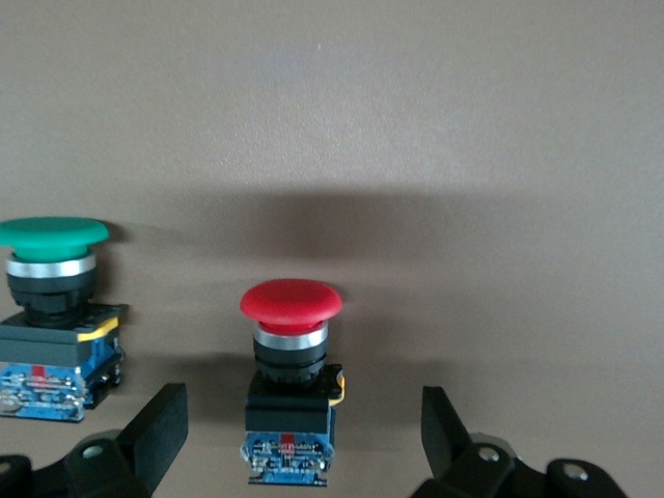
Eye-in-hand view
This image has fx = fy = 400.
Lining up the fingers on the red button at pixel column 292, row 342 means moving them 0.5 cm to the left and 2.7 cm up.
